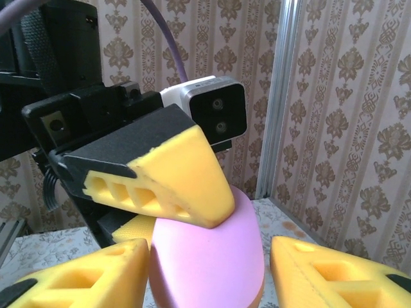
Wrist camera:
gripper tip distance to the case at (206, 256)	0.4 inches.
